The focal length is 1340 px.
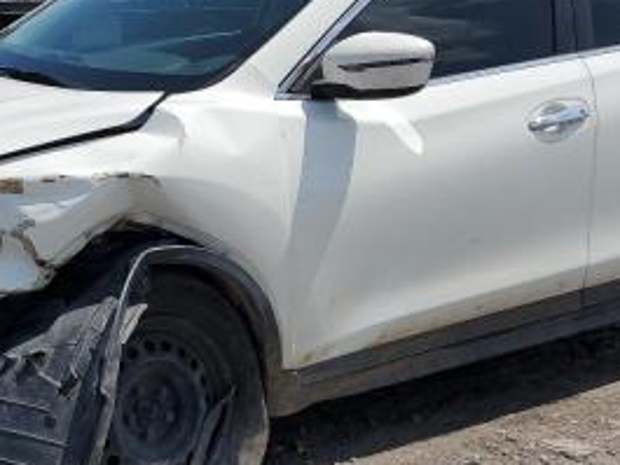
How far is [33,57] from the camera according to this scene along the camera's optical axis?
14.4 feet

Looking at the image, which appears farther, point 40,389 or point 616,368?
point 616,368

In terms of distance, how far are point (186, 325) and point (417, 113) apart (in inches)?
39.6

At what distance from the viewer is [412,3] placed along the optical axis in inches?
168

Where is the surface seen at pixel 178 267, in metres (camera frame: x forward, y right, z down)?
(3.66, -0.36, 0.10)

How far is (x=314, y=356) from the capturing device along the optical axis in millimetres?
3997

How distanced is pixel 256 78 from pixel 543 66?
1111 millimetres

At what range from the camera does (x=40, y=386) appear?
3.28 metres

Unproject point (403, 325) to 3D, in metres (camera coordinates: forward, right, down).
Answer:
(4.18, 0.29, 0.29)

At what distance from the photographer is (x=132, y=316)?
11.3 feet

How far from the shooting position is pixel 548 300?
459 cm

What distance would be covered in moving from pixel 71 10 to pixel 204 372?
1626mm

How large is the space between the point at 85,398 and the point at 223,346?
0.61 metres

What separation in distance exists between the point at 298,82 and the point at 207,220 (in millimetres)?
540

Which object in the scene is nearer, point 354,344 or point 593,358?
point 354,344

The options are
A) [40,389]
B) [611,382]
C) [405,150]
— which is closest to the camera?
[40,389]

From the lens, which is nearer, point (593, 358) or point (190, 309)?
point (190, 309)

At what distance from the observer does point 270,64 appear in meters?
3.95

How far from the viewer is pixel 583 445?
4.54 metres

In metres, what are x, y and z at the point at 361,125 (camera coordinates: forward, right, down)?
(3.99, 0.15, -0.32)

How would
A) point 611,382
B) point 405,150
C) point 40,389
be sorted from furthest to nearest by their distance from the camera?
point 611,382, point 405,150, point 40,389

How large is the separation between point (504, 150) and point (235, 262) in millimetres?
1064

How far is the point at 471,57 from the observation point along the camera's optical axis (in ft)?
14.3
